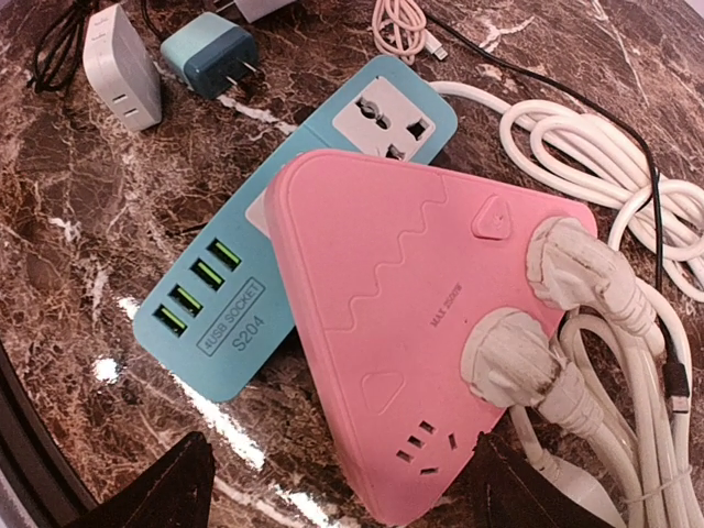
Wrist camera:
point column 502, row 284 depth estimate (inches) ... 4.7
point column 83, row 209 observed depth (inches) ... 7.0
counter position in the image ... column 66, row 253
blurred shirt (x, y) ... no blurred shirt in this image
